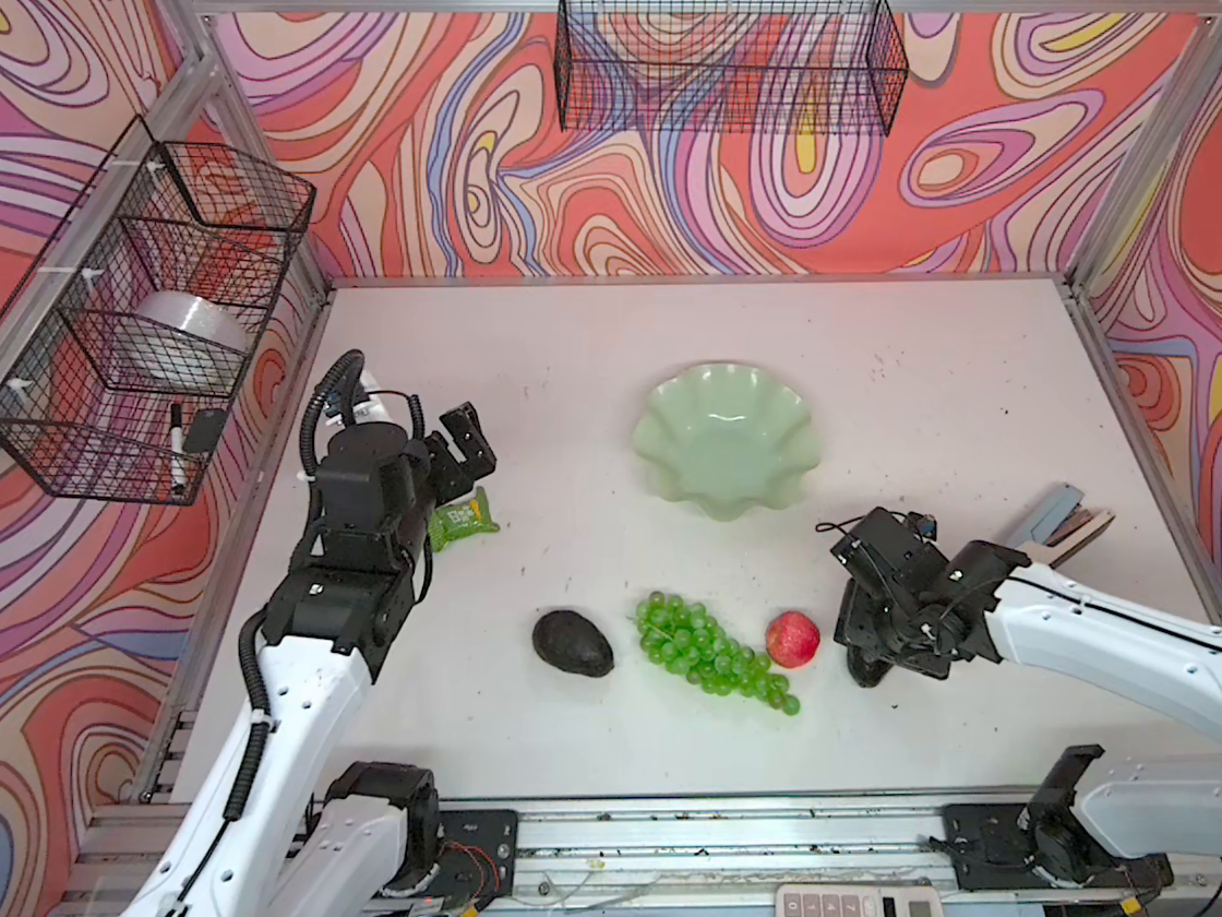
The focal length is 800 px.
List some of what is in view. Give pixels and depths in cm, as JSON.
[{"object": "green grape bunch", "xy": [680, 633], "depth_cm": 82.8}]
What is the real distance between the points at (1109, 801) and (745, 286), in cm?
82.6
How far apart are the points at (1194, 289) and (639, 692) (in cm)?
84.8
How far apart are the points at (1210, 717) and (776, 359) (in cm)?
72.0
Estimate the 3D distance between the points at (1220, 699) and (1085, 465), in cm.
62.7
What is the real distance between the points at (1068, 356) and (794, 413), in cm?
44.5
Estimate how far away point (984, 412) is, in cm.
108.3
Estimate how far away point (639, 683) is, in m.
0.854
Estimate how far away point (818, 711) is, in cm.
83.9
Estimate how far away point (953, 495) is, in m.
1.007
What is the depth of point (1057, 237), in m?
1.243
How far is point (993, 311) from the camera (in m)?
1.220
